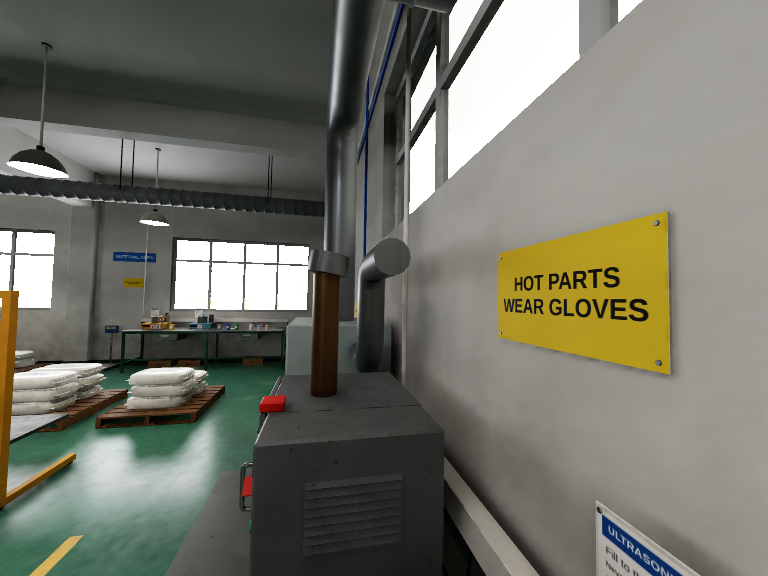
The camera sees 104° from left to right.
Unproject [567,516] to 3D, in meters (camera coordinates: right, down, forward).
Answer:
(0.312, 0.388, 0.516)

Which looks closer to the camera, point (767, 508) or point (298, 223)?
point (767, 508)

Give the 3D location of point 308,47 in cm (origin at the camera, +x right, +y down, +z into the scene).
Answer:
(-76.4, -243.4, 307.1)

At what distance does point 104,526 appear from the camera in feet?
6.383

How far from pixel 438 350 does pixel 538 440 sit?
51.2 cm

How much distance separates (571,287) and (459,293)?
0.428 metres

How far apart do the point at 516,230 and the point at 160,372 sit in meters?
4.450

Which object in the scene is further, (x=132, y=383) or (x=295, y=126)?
(x=295, y=126)

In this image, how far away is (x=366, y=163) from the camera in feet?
8.771

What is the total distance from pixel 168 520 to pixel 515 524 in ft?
7.920

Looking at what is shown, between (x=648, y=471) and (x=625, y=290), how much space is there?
236mm

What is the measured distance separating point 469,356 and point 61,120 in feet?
18.529

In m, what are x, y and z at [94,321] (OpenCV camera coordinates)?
(-6.032, 0.698, 6.323)

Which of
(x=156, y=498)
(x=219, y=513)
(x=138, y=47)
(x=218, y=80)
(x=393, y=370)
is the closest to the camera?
(x=219, y=513)

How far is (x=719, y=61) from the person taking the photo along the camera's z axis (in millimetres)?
332

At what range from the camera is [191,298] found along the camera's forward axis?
11218 mm

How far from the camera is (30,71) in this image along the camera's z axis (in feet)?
11.384

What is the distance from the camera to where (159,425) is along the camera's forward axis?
347.3cm

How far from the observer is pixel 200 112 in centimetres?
412.0

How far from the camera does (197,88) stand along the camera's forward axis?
370.5 cm

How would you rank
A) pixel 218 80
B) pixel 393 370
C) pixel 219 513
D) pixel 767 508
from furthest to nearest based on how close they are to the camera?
pixel 218 80
pixel 393 370
pixel 219 513
pixel 767 508

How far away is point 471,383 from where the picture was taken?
846 millimetres

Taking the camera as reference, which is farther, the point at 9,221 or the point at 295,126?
the point at 9,221
